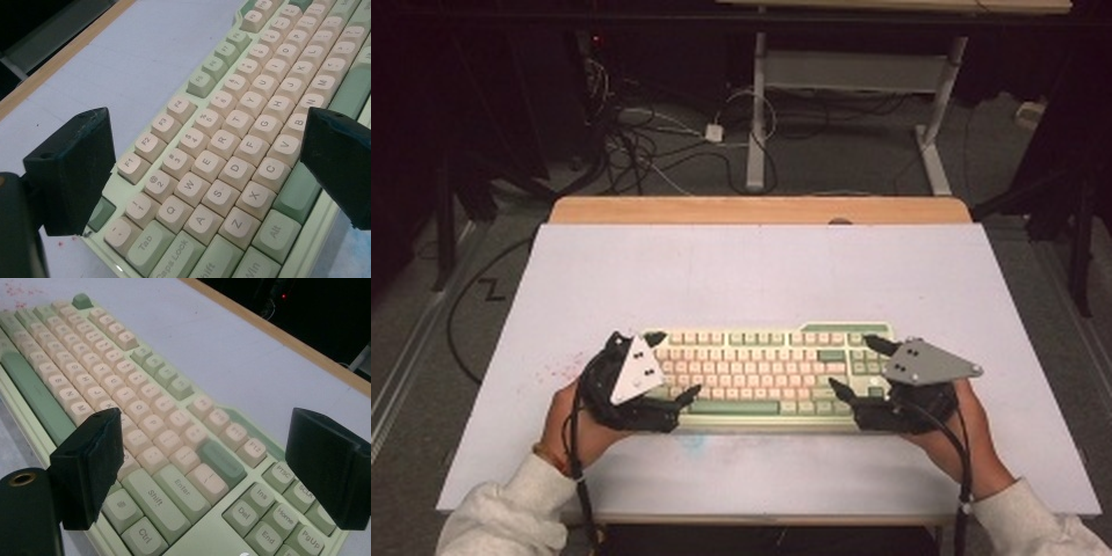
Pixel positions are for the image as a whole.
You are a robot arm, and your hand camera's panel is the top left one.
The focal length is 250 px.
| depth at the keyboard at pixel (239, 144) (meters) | 0.165 |
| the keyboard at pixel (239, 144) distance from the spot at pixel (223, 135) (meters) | 0.012 |
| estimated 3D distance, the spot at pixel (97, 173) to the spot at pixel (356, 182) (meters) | 0.085 |
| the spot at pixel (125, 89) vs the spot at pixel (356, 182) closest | spot at pixel (356, 182) |
